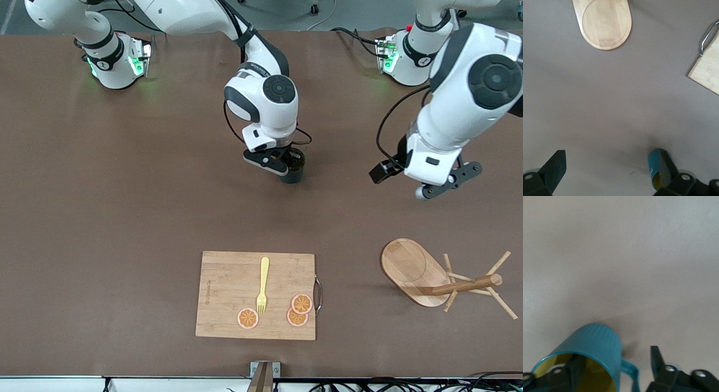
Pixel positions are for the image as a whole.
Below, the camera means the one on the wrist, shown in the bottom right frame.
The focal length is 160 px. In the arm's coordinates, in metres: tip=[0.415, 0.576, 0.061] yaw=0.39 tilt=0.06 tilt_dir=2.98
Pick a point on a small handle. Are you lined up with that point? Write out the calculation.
Small handle: at (633, 375)
Spot straight below the gripper: (622, 331)
Error right in the picture ≈ 0.016 m
Error up in the picture ≈ -0.050 m
Picture right, in the arm's axes = (cos(yaw), sin(yaw)) = (cos(0.39), sin(0.39)) = (0.925, 0.380)
Picture up, in the arm's axes = (-sin(yaw), cos(yaw)) = (-0.380, 0.925)
Move = error right × picture right + error up × picture up = 0.016 × (0.925, 0.380) + (-0.050) × (-0.380, 0.925) = (0.034, -0.040) m
Goal = tip + move = (0.415, 0.576) + (0.034, -0.040) = (0.449, 0.536) m
Length of the move = √(0.034² + (-0.040)²) = 0.052 m
Lined up (within 0.02 m)? 0.052 ≥ 0.02, so no
